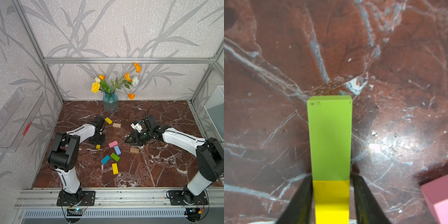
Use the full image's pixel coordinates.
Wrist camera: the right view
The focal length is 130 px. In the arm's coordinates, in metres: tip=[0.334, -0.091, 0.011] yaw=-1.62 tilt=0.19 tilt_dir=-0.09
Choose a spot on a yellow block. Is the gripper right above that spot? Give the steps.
Yellow block: at (331, 199)
Going straight down, the gripper lands at: (333, 182)
Error right in the image ≈ -0.002 m
Error up in the image ≈ -0.003 m
Image right, in the arm's axes = (cos(yaw), sin(yaw)) = (cos(-1.62), sin(-1.62)) = (-0.049, -0.999)
Image up, in the arm's axes = (-sin(yaw), cos(yaw)) = (0.999, -0.049)
Move = error right × image right + error up × image up = -0.002 × (-0.049, -0.999) + (-0.003) × (0.999, -0.049) = (-0.003, 0.002) m
Target = tip + move = (0.334, -0.091) + (-0.003, 0.002) = (0.331, -0.089) m
Length of the move = √((-0.003)² + 0.002²) = 0.004 m
Lined up (within 0.02 m)? 0.004 < 0.02, so yes
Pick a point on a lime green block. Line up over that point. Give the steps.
Lime green block: at (329, 137)
Going straight down, the gripper lands at: (333, 182)
Error right in the image ≈ -0.002 m
Error up in the image ≈ 0.041 m
Image right, in the arm's axes = (cos(yaw), sin(yaw)) = (cos(-1.62), sin(-1.62)) = (-0.049, -0.999)
Image up, in the arm's axes = (-sin(yaw), cos(yaw)) = (0.999, -0.049)
Move = error right × image right + error up × image up = -0.002 × (-0.049, -0.999) + 0.041 × (0.999, -0.049) = (0.041, 0.000) m
Target = tip + move = (0.334, -0.091) + (0.041, 0.000) = (0.375, -0.091) m
Length of the move = √(0.041² + 0.000²) = 0.041 m
Lined up before the move (within 0.02 m)? 0.041 ≥ 0.02, so no
